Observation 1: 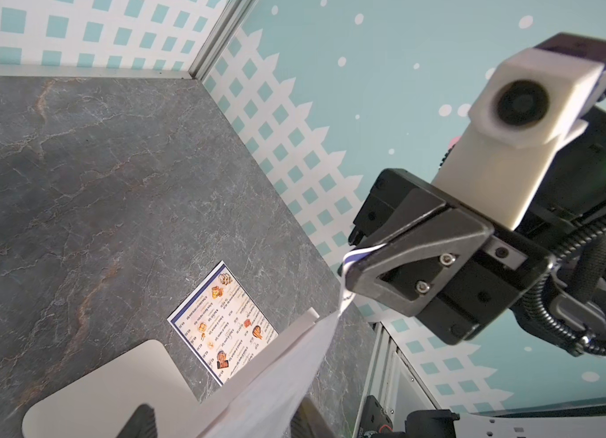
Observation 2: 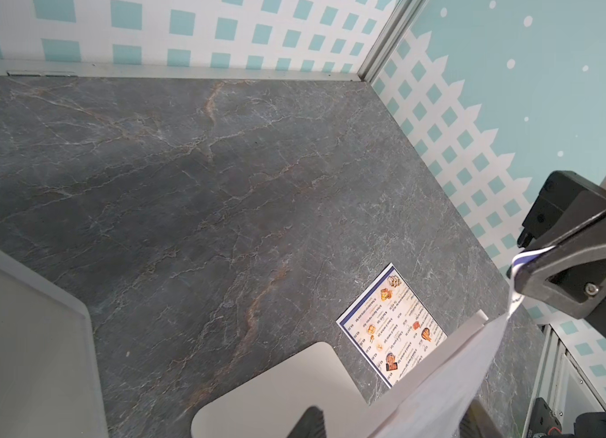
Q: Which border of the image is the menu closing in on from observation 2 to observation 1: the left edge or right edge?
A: left edge
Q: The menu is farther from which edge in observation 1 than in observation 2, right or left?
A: right
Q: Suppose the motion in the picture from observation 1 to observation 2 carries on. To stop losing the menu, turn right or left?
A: right
